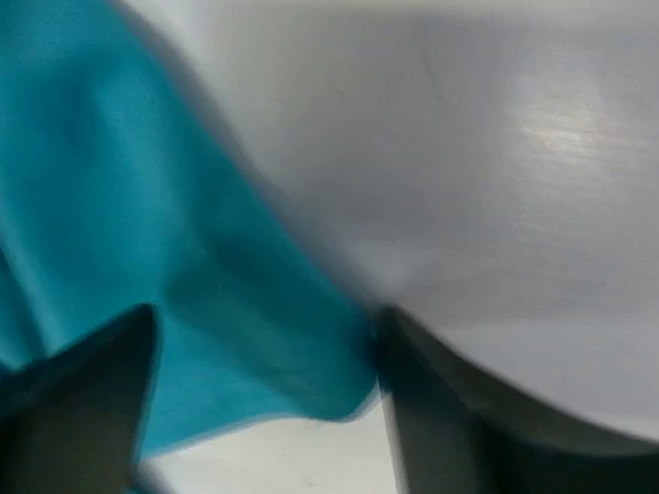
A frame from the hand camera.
(1) So how far away from us is the spot at x=414, y=470 in this picture? Roughly is fine.
Solution: About 4 in.
(2) So how far away from us is the spot at x=229, y=335 in this picture? Roughly is fine.
Solution: About 6 in.
(3) So how far away from us is the spot at x=264, y=372 in this picture? Roughly is fine.
Solution: About 6 in.
(4) So how far away from us is the spot at x=375, y=98 in this picture? Roughly is fine.
Solution: About 5 in.
(5) So how far away from us is the spot at x=58, y=389 in this picture? Roughly is fine.
Solution: About 3 in.
